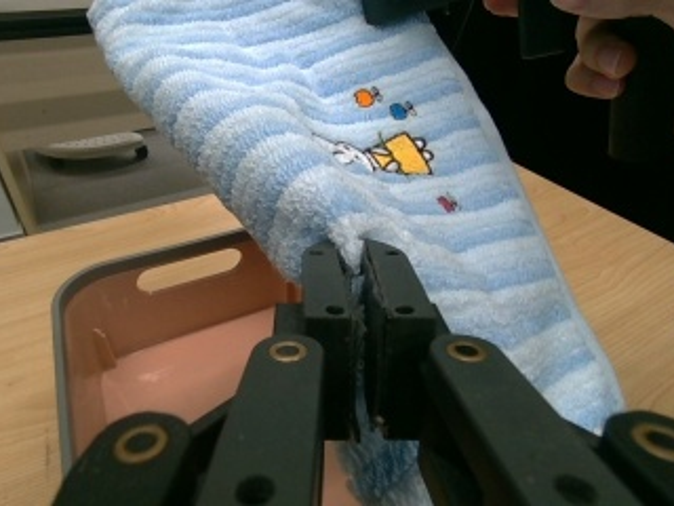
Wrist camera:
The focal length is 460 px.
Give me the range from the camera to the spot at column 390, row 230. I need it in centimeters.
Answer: ~13.1cm
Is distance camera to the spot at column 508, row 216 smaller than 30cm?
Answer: yes
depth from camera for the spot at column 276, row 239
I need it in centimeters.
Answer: ~12.8cm
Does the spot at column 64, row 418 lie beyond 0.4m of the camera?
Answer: no
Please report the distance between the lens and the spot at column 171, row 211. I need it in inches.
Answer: ~21.1in
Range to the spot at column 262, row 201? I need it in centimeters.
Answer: ~12.5cm
